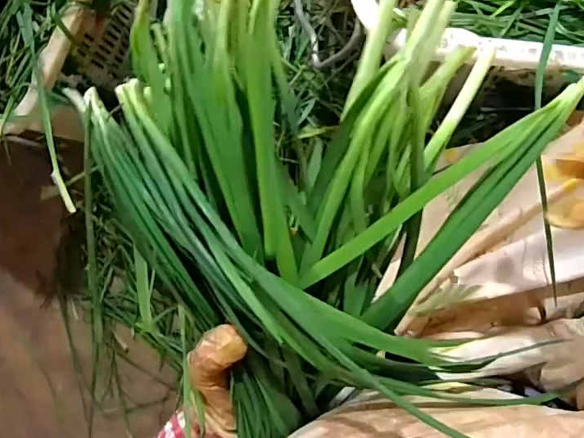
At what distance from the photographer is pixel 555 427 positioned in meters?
0.224

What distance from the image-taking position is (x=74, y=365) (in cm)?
90.8

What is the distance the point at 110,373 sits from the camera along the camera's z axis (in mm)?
883

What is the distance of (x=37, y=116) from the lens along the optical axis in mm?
557

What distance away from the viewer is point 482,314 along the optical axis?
1.312 feet

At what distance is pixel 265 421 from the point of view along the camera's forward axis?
1.009 ft

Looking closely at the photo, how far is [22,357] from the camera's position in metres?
0.941

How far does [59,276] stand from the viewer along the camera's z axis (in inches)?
35.63

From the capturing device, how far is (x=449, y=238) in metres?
0.251
